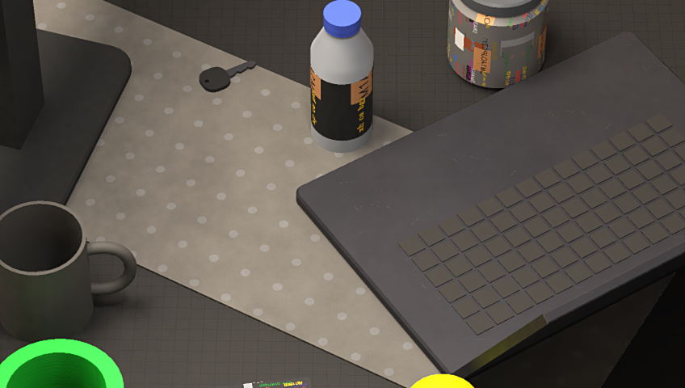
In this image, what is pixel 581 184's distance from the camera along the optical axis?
2.245 metres

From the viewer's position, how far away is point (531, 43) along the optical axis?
2.303 metres

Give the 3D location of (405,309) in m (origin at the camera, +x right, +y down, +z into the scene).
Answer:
(0.050, 0.090, 2.159)

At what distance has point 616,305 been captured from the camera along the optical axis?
2178mm

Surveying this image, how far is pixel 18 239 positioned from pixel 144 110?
208 mm

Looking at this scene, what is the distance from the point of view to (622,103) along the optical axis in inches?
90.82

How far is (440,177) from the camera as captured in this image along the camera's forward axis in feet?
7.387

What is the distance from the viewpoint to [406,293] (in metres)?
2.170

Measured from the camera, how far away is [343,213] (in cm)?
222.5

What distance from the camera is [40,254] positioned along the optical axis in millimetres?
2183

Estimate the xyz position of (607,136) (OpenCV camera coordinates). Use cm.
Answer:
(21.9, -4.8, 228.2)

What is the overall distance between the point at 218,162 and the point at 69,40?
185 millimetres

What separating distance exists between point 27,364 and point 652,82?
59.7 centimetres

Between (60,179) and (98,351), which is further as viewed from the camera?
(60,179)

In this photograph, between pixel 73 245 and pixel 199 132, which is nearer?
pixel 73 245

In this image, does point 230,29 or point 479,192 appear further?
point 230,29

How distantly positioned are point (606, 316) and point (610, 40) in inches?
11.61
